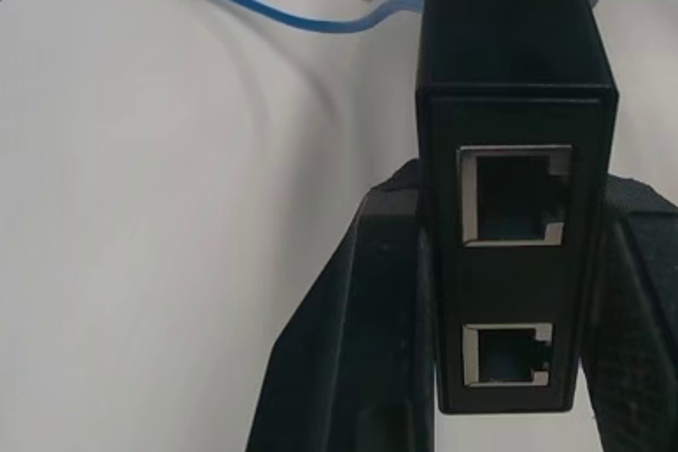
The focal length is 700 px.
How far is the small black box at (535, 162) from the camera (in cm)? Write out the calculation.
Real span ≈ 2.0 cm
Endpoints: (421, 162), (607, 162)
Apparent span = 607 − 421 = 186 px
Depth = focal length × real span / apparent span = 700 × 2.0 / 186 = 7.5 cm
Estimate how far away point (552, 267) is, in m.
0.08
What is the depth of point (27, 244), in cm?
23.7
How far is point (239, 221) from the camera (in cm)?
24.7
